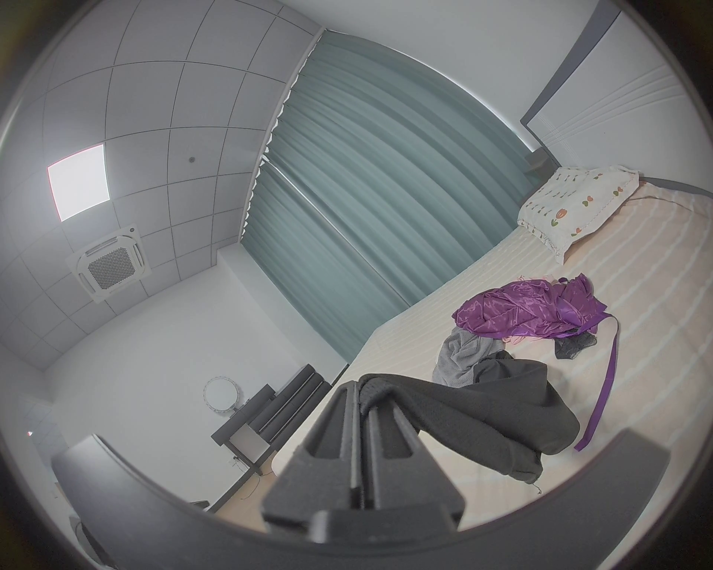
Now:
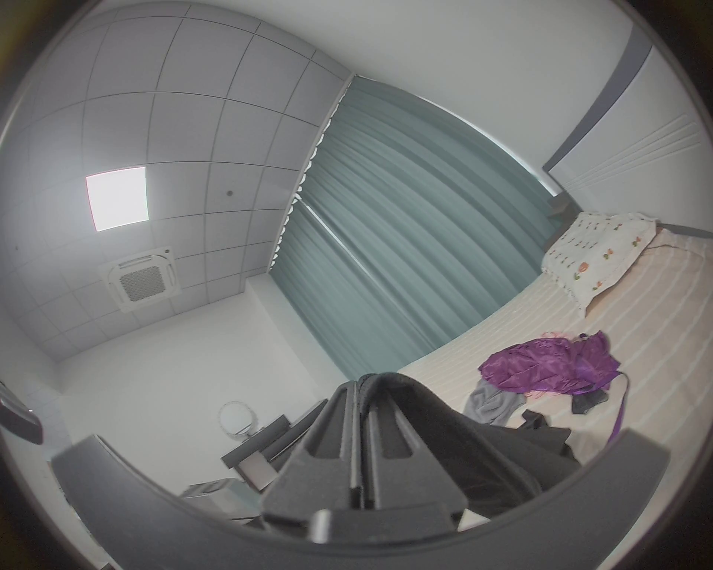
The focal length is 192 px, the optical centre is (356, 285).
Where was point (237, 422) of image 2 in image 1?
[223, 399]
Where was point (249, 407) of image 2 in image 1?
[233, 381]
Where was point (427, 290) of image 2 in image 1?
[402, 247]
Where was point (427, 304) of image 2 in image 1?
[402, 262]
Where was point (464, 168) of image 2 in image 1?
[438, 122]
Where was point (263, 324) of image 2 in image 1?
[239, 295]
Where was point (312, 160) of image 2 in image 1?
[279, 118]
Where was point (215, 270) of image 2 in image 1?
[184, 244]
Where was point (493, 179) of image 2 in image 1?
[469, 133]
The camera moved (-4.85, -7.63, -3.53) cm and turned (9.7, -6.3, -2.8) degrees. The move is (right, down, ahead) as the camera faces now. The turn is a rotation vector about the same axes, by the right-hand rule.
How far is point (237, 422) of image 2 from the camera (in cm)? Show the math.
In image 1: (223, 399)
Lens distortion: too large to triangulate
Estimated depth ≈ 199.8 cm
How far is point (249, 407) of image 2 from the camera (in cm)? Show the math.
In image 1: (233, 381)
Lens distortion: too large to triangulate
Estimated depth ≈ 221.5 cm
